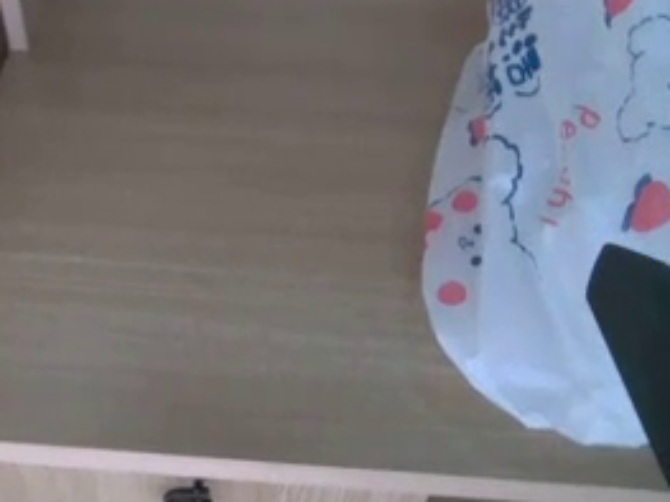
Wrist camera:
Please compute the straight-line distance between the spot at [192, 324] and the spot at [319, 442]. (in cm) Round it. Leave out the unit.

10

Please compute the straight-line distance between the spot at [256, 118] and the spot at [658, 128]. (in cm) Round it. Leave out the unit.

28

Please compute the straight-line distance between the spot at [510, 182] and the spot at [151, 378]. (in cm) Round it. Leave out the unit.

23

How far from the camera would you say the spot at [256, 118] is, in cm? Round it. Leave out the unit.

63

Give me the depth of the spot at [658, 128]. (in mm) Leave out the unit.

460

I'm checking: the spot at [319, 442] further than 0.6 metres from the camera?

no

